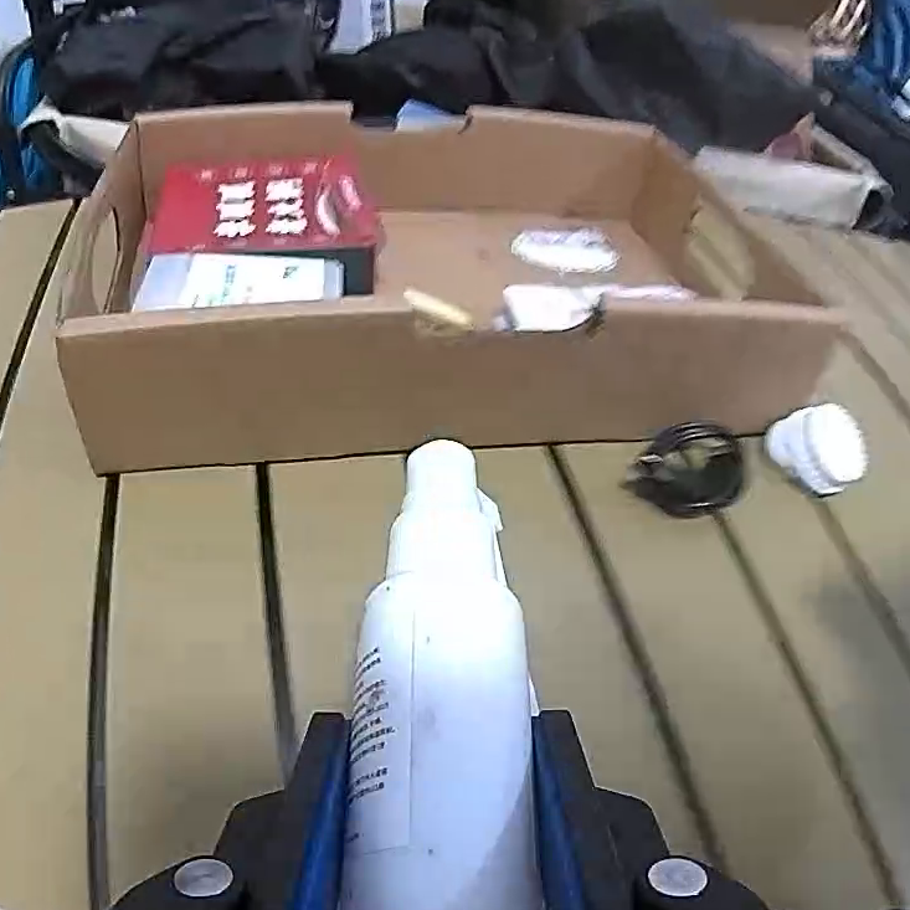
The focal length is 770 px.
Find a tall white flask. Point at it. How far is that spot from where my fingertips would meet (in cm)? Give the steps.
Where the fingertips would meet: pixel (435, 740), depth ≈ 13.1 cm
Tall white flask: pixel (440, 877), depth ≈ 9.2 cm
Forward = object depth - fingertip depth = 9.2 - 13.1 = -3.9 cm
Right of the fingertips ≈ 0.1 cm
Down from the fingertips ≈ 0.9 cm
Distance = √(forward² + right² + down²) = √((-3.9)² + 0.1² + 0.9²) = 4.0 cm
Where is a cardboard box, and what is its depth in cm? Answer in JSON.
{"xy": [356, 373], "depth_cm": 25.6}
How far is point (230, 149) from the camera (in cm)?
36.3
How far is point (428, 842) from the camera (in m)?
0.10
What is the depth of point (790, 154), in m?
0.64
